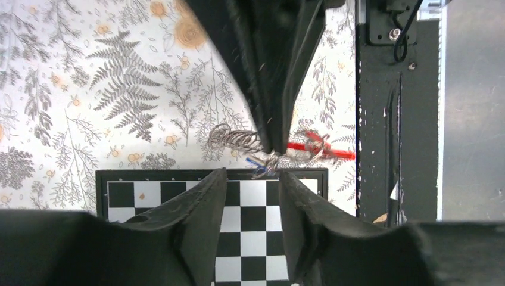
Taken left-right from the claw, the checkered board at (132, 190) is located 16 centimeters left.
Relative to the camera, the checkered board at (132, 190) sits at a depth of 35 centimeters.
